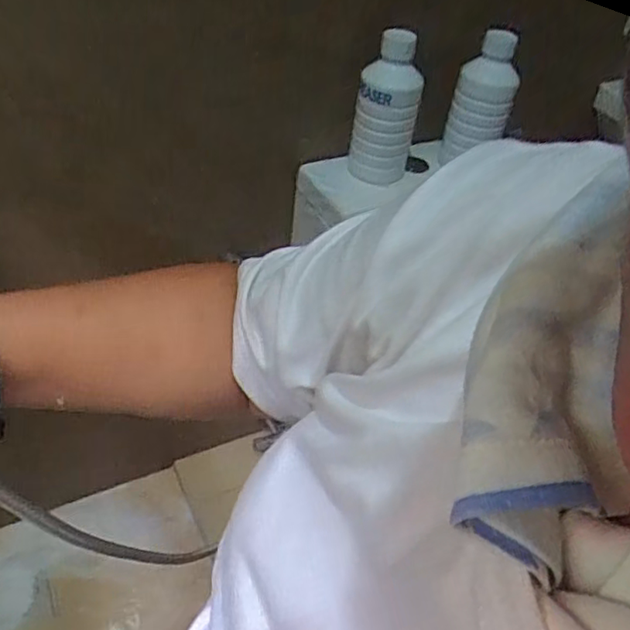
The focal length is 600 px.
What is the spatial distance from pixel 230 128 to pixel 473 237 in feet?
1.888

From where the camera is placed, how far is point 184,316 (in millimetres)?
363

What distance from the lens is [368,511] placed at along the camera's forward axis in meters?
0.236

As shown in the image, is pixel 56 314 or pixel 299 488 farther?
pixel 56 314

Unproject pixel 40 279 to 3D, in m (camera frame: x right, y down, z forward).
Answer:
(-0.462, -0.059, 1.015)

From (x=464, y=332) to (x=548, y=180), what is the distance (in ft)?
0.235

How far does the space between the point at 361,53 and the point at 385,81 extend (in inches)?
2.11

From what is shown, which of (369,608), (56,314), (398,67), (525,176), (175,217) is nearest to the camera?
(369,608)

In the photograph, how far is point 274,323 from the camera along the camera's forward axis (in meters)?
0.336

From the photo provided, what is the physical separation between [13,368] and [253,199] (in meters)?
0.706

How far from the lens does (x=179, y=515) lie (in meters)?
1.315

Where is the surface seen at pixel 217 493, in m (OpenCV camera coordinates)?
(-0.216, 0.396, 1.339)

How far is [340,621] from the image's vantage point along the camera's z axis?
0.718ft

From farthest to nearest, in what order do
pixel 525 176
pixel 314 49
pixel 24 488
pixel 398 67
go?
pixel 24 488 → pixel 398 67 → pixel 314 49 → pixel 525 176

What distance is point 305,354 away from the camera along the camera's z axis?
1.061 feet

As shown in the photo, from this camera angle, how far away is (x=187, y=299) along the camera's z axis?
36.7 centimetres

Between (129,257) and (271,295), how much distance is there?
0.734 meters

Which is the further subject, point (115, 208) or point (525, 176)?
point (115, 208)

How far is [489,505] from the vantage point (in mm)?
137

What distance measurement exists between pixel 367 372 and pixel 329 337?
49 millimetres

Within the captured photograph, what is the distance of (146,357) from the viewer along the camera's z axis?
0.355 m

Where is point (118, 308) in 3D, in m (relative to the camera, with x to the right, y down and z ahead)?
(-0.115, -0.004, 0.353)

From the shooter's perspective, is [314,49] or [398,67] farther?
[398,67]
